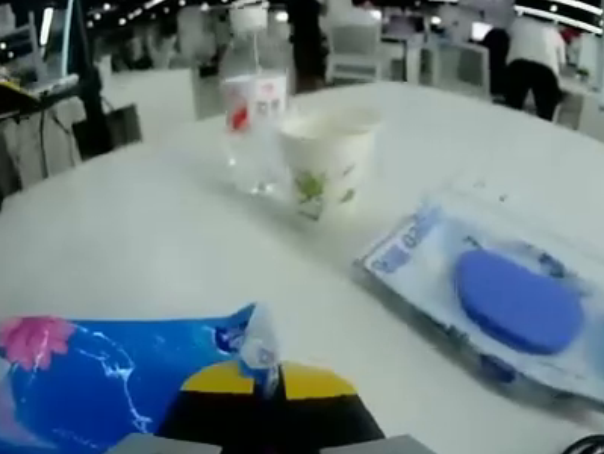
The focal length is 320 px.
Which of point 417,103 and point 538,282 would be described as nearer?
point 538,282

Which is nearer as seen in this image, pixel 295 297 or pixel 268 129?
pixel 295 297

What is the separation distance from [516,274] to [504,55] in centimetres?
208.8

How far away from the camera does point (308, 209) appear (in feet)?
0.802

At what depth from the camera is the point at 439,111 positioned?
60.3 cm

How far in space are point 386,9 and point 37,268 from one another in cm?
359.9

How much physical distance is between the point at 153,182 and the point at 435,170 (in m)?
0.332

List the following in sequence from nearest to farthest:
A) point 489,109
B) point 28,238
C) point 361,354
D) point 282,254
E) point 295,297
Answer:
1. point 361,354
2. point 295,297
3. point 282,254
4. point 28,238
5. point 489,109

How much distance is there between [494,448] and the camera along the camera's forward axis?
105mm

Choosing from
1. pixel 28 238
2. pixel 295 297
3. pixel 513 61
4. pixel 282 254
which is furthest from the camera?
pixel 513 61

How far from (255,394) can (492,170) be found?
0.391 metres

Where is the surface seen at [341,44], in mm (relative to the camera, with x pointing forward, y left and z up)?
(2483, -379, 1585)

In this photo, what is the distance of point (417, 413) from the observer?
0.424ft

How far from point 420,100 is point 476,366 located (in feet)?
2.262

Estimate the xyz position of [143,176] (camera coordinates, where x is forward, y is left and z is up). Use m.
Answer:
(0.366, 0.199, 0.064)

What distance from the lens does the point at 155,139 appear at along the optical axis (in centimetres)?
49.7

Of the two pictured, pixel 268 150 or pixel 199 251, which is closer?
pixel 199 251

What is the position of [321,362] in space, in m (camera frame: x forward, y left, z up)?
(0.159, -0.011, -0.071)

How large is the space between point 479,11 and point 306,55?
1888mm

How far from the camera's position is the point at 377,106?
0.621m

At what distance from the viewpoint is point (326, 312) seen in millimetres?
187

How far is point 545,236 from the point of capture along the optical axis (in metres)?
0.237

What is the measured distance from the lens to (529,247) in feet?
0.735
